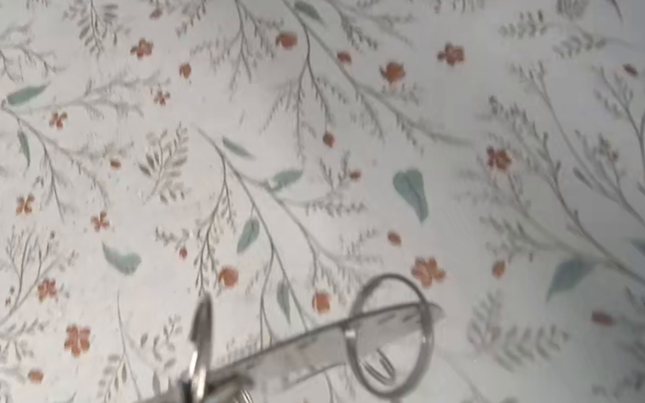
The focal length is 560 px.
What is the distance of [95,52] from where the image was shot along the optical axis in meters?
0.385

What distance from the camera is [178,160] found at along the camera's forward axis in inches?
14.00

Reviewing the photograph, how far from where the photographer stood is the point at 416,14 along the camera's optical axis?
1.351 feet

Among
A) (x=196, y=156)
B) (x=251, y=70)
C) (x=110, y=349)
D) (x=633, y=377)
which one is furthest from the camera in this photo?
(x=251, y=70)

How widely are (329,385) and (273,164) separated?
0.124m

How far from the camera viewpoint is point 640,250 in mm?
356

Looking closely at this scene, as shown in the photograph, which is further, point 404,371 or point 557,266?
point 557,266

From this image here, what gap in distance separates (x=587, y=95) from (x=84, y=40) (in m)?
0.338

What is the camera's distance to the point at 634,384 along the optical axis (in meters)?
0.329

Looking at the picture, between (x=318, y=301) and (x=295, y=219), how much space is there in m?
0.047

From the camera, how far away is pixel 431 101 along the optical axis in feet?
1.259

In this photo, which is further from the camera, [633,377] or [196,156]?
[196,156]

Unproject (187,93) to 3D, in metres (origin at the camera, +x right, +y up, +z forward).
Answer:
(-0.095, 0.070, 0.375)

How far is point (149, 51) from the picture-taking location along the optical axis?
15.27 inches

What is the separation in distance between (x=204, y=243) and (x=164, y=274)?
29mm

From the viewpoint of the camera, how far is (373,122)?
376 mm

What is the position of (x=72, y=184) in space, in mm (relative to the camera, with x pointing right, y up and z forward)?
(-165, 10, 344)

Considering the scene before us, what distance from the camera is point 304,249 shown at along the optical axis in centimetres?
34.0

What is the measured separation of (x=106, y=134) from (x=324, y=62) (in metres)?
0.158

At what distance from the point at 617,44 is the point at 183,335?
0.321 meters

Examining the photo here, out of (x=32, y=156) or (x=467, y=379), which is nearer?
(x=467, y=379)

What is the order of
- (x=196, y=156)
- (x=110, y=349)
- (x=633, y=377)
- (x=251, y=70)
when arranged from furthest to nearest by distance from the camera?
1. (x=251, y=70)
2. (x=196, y=156)
3. (x=633, y=377)
4. (x=110, y=349)

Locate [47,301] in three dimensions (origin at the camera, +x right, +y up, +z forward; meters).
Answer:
(-0.164, -0.058, 0.314)
